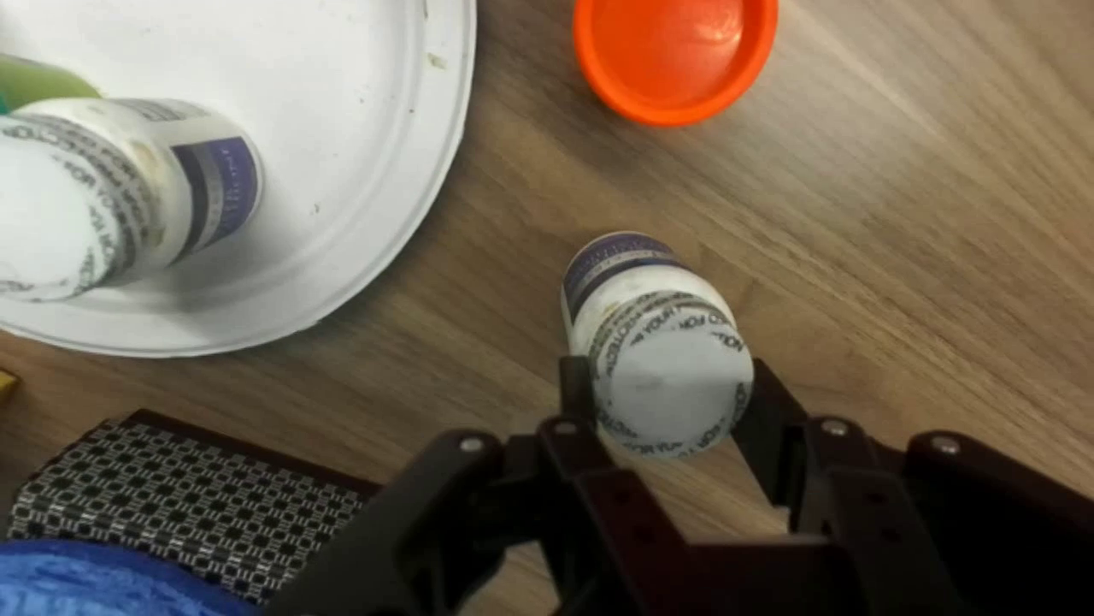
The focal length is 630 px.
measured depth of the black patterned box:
20.6 cm
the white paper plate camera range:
20.9 cm
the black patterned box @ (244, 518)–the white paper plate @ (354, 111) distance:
13.9 cm
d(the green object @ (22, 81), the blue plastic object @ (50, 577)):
13.6 cm
